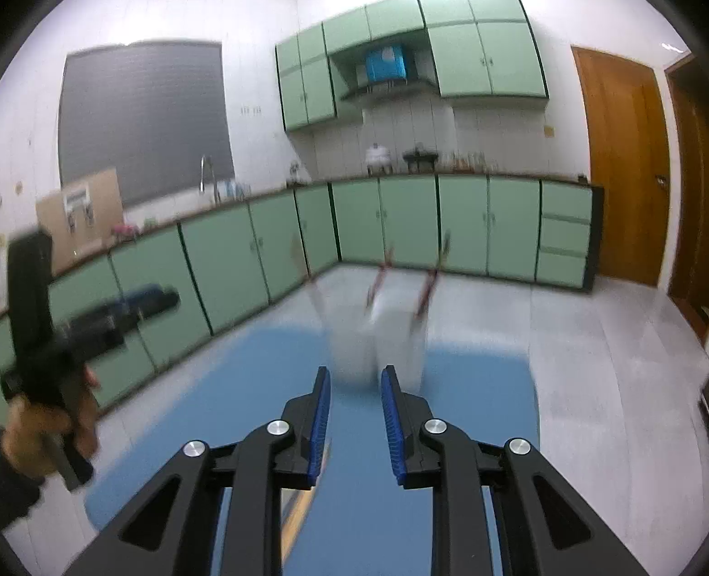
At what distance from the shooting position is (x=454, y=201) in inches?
70.10

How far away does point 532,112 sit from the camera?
5.108ft

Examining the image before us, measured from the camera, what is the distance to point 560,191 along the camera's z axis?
1330 mm

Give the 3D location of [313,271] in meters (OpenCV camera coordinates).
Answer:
(-0.330, -0.137, 2.246)

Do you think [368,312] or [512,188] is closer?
[368,312]

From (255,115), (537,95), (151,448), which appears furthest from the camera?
(255,115)

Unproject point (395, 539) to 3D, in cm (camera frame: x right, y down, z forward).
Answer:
(4.0, 24.5, 18.8)

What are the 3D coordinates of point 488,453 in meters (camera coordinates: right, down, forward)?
(0.041, 0.050, 0.067)

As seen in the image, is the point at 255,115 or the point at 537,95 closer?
the point at 537,95

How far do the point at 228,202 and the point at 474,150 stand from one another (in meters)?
1.918

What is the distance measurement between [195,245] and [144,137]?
1.007 m

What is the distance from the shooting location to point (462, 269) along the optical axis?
194.9cm

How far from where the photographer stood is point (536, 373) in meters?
0.972

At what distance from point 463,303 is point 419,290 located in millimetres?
329

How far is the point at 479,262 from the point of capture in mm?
1854

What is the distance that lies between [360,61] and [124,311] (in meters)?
2.900

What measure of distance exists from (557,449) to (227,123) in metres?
2.860

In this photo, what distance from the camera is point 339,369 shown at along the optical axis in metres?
0.421

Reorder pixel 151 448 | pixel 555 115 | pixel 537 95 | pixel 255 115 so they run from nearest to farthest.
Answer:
pixel 151 448
pixel 537 95
pixel 555 115
pixel 255 115

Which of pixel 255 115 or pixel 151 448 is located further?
pixel 255 115

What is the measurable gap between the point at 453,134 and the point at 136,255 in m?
2.418

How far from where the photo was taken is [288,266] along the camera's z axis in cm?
199.0

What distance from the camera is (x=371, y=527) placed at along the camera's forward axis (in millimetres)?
205
